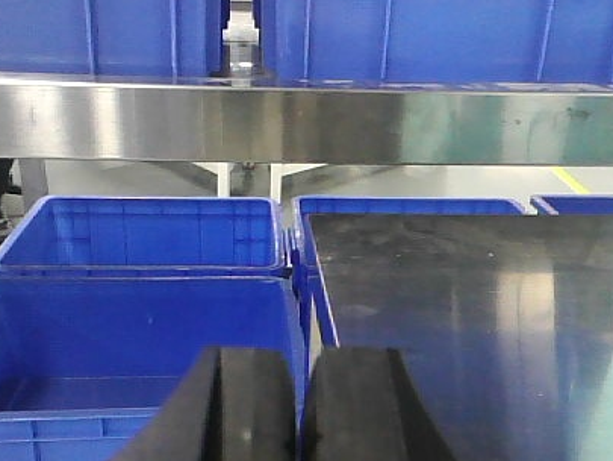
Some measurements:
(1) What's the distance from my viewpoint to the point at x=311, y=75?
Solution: 62.3 cm
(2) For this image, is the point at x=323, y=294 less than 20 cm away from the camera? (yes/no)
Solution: no
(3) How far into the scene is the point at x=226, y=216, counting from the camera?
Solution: 132.3 cm
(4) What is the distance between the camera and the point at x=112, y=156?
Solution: 57.6 cm
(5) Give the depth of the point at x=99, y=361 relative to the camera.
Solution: 102.4 cm
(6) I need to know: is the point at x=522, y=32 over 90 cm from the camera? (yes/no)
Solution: no
